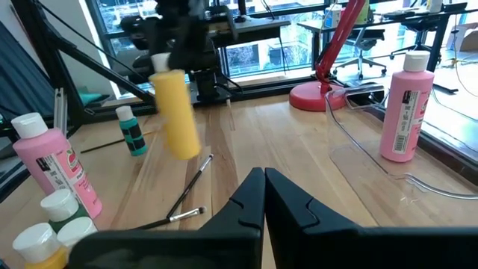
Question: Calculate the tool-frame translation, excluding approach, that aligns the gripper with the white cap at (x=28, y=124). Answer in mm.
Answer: The sideways and vertical offset from the gripper's axis to the white cap at (x=28, y=124) is 260 mm to the left and 30 mm down.

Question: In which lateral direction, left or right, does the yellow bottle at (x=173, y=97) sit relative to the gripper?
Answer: Left.

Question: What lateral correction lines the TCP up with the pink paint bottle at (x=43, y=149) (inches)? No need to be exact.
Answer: For the pink paint bottle at (x=43, y=149): 10 in to the left.

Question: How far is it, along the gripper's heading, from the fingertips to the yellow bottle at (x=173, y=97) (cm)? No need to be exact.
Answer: Around 25 cm forward.

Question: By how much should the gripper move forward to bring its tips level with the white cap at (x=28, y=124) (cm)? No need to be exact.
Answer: 17 cm along the approach axis.

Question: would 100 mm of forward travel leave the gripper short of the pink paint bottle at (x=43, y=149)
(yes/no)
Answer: Yes

